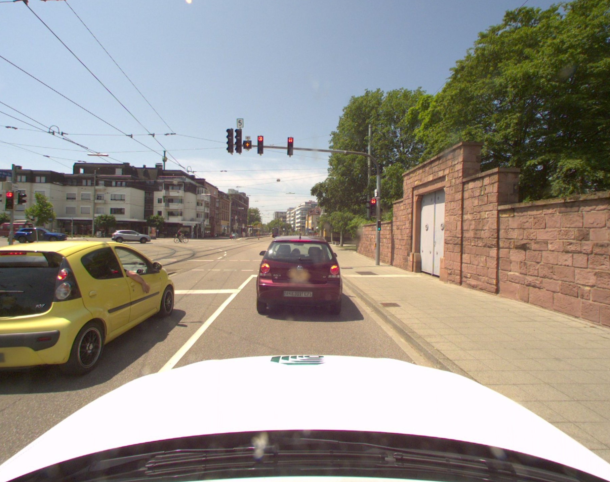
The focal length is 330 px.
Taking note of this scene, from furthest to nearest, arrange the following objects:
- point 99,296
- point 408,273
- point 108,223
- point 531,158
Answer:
1. point 108,223
2. point 531,158
3. point 408,273
4. point 99,296

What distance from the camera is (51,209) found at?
201 ft

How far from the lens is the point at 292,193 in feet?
193

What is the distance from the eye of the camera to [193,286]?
29.4ft

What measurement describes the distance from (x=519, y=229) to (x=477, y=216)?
145 centimetres

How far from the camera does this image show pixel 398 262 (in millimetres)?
14382

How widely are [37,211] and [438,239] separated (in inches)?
2467

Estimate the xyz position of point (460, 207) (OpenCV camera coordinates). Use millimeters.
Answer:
(4209, -892, 9006)

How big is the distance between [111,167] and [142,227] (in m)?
13.6

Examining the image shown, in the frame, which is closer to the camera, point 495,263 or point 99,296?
point 99,296

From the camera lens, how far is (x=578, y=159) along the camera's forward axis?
1134cm

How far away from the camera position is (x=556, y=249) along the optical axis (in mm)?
5897

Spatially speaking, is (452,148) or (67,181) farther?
(67,181)

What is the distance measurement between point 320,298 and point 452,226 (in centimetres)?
552

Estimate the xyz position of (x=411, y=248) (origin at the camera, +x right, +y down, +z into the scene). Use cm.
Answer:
(410, 28, 1284)

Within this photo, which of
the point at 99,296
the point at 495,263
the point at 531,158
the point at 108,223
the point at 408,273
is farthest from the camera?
the point at 108,223

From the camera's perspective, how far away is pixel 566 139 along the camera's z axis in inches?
575

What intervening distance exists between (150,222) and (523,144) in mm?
65065

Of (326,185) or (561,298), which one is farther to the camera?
(326,185)

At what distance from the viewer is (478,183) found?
8.27m

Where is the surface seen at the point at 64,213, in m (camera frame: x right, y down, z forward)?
(-48.91, -5.40, 63.87)

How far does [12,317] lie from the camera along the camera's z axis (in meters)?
3.20

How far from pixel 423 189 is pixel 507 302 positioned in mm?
5918
